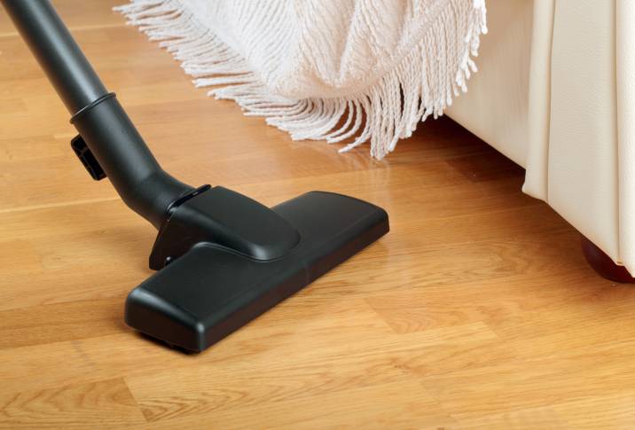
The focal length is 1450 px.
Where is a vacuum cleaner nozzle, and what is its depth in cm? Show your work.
Position in the image: (244, 276)
Edge pixels: (129, 324), (377, 207)
Size in the image = √((377 - 129)² + (324 - 207)²) = 274 px
True size ≈ 25.0 cm
Distance = focal length × true size / size in the image = 1450 × 25.0 / 274 = 132.3 cm
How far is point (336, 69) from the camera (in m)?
1.710
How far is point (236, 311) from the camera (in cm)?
127.8
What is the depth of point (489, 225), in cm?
152.3
